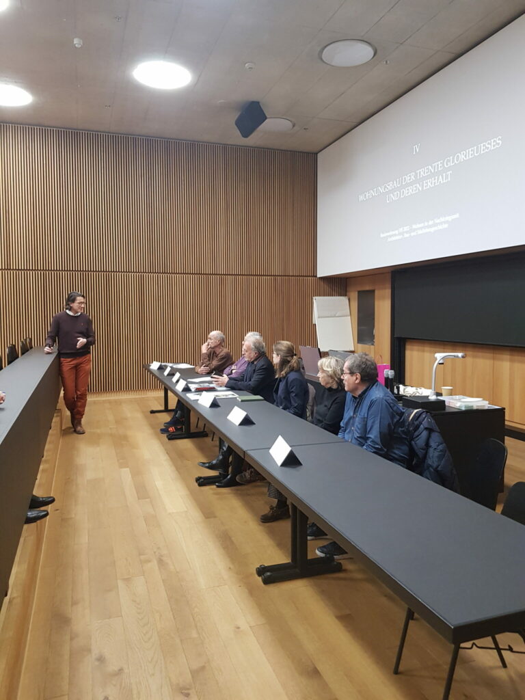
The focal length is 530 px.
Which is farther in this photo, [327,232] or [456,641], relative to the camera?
[327,232]

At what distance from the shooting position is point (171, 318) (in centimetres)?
943

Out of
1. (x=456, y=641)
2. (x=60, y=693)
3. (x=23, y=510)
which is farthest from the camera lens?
(x=23, y=510)

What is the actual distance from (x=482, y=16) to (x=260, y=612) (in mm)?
6057

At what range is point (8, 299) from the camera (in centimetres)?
848

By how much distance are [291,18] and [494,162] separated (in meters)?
2.68

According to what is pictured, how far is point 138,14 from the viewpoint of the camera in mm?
5508

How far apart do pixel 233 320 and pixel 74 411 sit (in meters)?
3.95

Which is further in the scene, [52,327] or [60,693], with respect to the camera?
[52,327]

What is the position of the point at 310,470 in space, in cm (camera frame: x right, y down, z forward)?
(23, 58, 254)

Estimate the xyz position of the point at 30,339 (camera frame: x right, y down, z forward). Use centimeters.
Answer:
(-344, -16, 786)

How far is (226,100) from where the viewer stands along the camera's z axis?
7.62 m

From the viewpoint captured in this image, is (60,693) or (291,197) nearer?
(60,693)

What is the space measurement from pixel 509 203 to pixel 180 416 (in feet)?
14.6

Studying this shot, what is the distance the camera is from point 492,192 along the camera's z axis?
591 cm

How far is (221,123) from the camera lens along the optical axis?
27.9 feet

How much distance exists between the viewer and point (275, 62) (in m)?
6.54

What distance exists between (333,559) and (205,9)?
5.34 m

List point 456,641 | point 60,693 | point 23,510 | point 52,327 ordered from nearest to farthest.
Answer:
point 456,641 → point 60,693 → point 23,510 → point 52,327

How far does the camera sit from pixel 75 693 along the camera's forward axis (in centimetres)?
204

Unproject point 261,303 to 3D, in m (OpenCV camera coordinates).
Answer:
(-0.02, -0.88, 9.98)

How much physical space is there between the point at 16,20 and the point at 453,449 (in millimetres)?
6052

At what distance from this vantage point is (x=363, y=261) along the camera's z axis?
8.62 metres
